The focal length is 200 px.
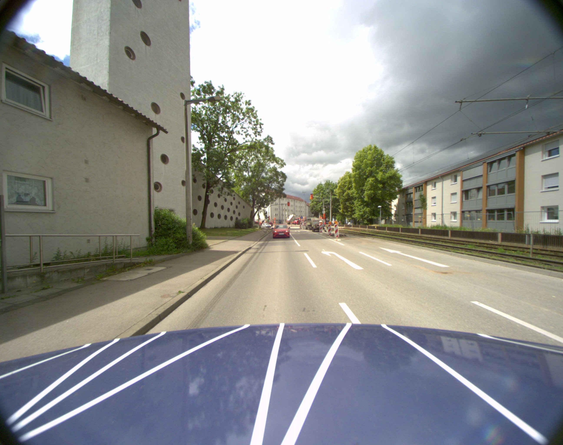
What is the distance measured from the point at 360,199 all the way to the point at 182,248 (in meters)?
42.1

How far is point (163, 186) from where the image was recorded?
20032 mm

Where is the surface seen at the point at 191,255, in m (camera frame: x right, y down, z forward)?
(-4.37, 1.48, 9.43)

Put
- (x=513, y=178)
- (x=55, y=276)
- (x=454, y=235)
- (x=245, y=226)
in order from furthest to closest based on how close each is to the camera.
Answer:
1. (x=245, y=226)
2. (x=513, y=178)
3. (x=454, y=235)
4. (x=55, y=276)

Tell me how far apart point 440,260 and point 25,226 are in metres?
13.6

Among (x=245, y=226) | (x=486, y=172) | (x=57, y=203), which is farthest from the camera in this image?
(x=245, y=226)

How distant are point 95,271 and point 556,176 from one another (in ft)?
96.8

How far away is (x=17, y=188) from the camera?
535 centimetres

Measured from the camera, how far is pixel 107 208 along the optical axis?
7.57m

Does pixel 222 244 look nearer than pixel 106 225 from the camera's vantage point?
No

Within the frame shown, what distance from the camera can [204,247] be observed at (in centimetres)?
1125

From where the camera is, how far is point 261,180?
1877 inches

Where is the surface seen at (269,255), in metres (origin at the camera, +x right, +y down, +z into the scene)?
(-0.68, 1.56, 10.16)

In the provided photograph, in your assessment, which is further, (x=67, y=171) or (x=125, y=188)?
(x=125, y=188)

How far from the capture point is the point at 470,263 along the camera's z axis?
7041 mm

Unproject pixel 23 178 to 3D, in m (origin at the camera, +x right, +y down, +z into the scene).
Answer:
(-7.00, -1.24, 5.33)

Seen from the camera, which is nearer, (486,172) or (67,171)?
(67,171)

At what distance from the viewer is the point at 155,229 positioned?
9.75 m

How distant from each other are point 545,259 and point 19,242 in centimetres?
1794

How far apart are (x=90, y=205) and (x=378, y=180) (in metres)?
43.4

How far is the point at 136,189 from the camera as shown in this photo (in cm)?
877

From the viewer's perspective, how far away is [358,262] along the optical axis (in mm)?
8132

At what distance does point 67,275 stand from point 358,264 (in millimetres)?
8810
